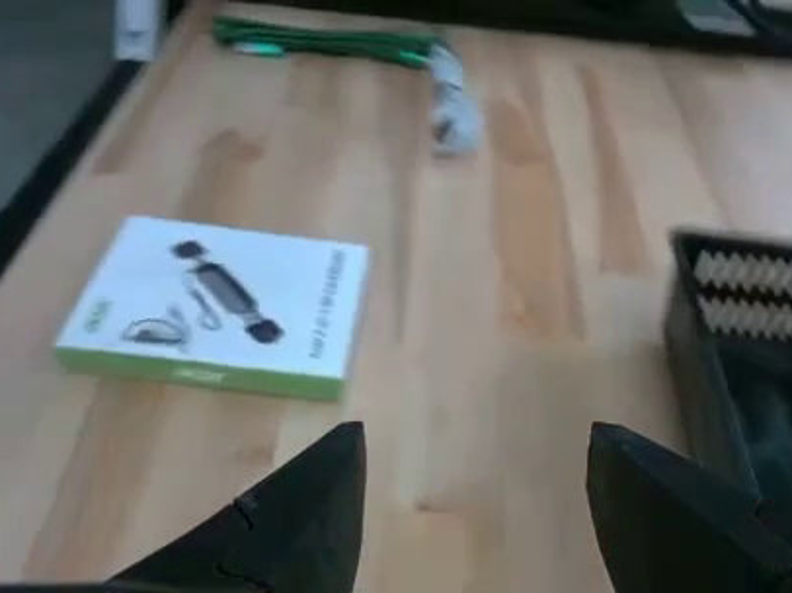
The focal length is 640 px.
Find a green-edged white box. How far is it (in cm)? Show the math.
Pixel: (221, 305)
Endpoints: (85, 291), (356, 325)
Size in the image = √((356 − 85)² + (325 − 291)²) = 273 px
True size ≈ 11.6 cm
Depth = focal length × true size ÷ size in the image = 640 × 11.6 ÷ 273 = 27.2 cm
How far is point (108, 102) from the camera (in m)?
0.388
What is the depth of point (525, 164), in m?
0.389
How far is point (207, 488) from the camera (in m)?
0.233
